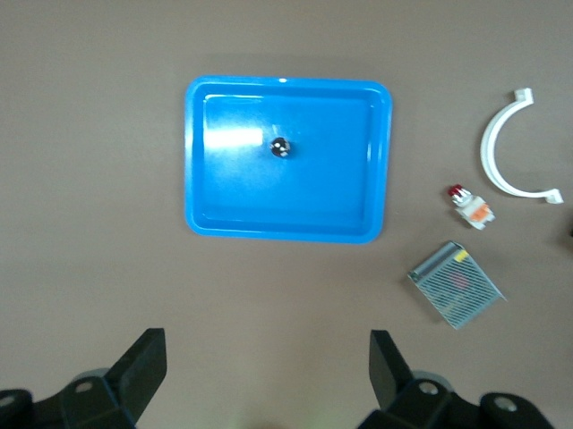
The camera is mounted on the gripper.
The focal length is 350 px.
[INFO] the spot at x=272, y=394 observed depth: 66.4 centimetres
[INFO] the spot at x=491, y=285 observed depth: 57.8 centimetres
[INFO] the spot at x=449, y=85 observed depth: 56.9 centimetres
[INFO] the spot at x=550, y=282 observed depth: 61.3 centimetres
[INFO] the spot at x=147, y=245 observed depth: 62.9 centimetres
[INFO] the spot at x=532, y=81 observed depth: 56.4 centimetres
